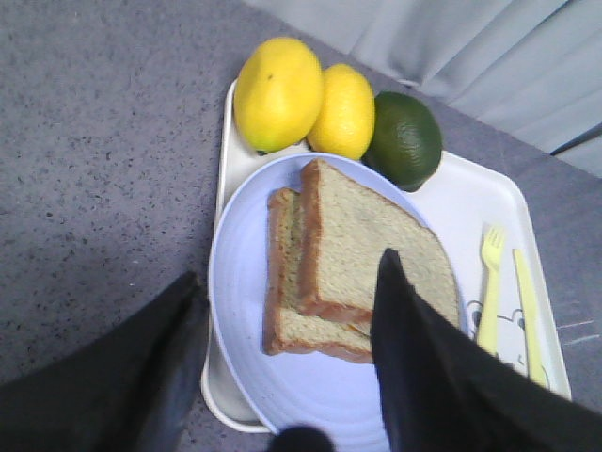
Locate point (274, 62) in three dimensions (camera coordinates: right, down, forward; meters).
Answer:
(-0.019, -0.101, 0.327)

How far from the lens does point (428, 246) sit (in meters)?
0.362

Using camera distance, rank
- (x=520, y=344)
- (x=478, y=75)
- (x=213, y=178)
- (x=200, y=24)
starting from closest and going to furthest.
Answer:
(x=213, y=178) < (x=200, y=24) < (x=520, y=344) < (x=478, y=75)

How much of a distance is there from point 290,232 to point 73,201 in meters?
0.136

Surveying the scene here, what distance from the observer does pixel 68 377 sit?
7.0cm

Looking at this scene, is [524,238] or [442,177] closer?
[442,177]

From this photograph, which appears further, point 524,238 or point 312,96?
point 524,238

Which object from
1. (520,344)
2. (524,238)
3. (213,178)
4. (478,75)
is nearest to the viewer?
(213,178)

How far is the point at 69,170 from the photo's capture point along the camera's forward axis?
285 millimetres

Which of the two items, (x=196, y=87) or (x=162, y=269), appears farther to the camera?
(x=196, y=87)

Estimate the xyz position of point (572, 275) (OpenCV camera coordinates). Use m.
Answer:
(0.335, 0.087, 0.577)

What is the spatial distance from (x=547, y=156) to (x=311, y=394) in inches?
20.88

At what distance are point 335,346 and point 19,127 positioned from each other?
23.8 cm

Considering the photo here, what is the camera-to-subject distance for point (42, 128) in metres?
0.287

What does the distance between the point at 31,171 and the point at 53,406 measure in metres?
0.249

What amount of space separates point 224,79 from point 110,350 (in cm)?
33.1

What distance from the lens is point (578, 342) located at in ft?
1.730

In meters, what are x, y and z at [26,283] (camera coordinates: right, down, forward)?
(-0.148, 0.042, 0.251)

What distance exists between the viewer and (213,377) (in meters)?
0.277

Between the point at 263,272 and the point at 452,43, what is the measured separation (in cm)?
28.6

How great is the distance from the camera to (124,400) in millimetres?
68

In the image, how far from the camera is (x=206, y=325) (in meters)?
0.114

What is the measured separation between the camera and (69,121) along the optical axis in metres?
0.297
